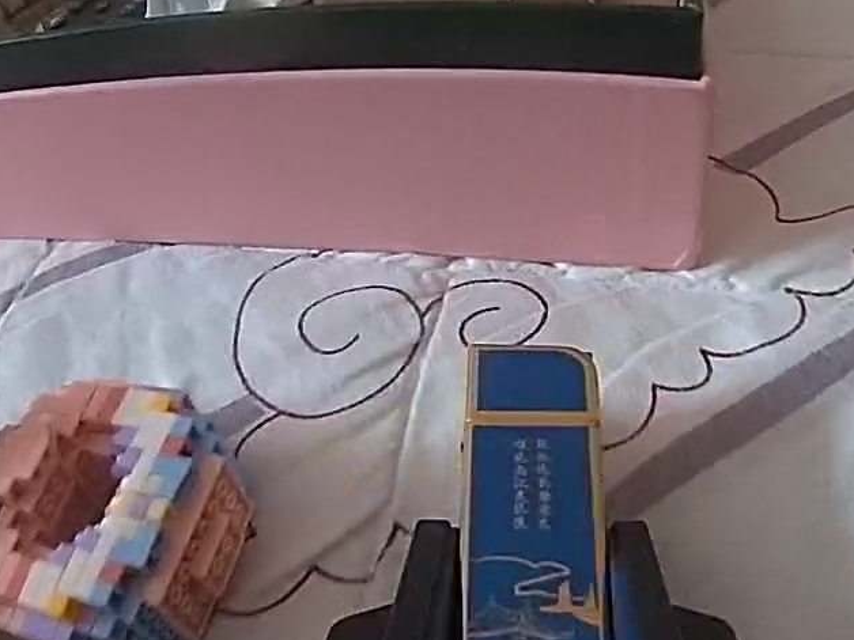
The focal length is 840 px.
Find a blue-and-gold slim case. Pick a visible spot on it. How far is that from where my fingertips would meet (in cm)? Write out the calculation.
Where the fingertips would meet: at (530, 570), depth ≈ 12.9 cm
Blue-and-gold slim case: at (536, 608), depth ≈ 9.9 cm
Forward = object depth − fingertip depth = 9.9 − 12.9 = -3.0 cm
Right of the fingertips ≈ 0.0 cm
Down from the fingertips ≈ -0.4 cm
Distance = √(forward² + right² + down²) = √((-3.0)² + 0.0² + (-0.4)²) = 3.0 cm
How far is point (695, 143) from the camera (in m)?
0.15
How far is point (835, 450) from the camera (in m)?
0.14
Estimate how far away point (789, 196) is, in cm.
18.3
